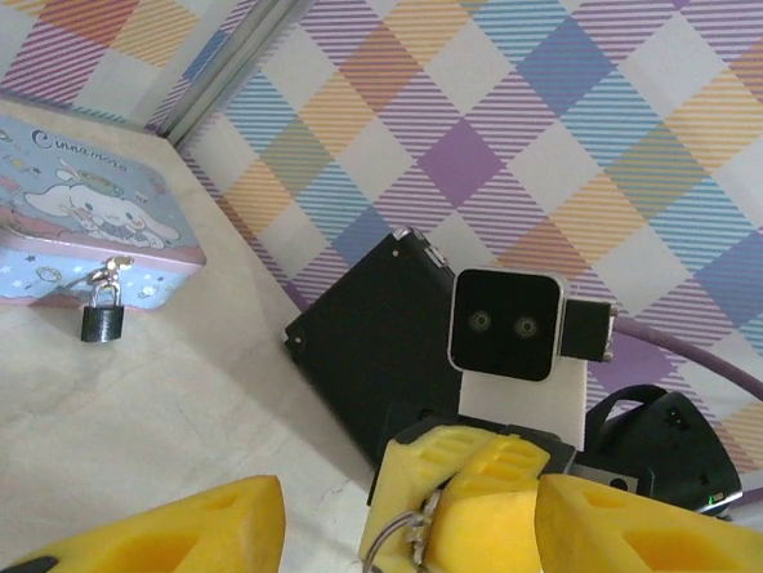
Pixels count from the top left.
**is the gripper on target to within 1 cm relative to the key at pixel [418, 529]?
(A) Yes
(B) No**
B

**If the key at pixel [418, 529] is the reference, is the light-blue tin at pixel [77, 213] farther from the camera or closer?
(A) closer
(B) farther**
B

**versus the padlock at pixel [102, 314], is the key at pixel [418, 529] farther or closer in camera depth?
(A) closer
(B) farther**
A

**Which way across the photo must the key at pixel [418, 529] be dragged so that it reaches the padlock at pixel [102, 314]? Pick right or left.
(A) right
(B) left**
B

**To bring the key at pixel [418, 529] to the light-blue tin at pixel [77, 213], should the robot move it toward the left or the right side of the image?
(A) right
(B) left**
B

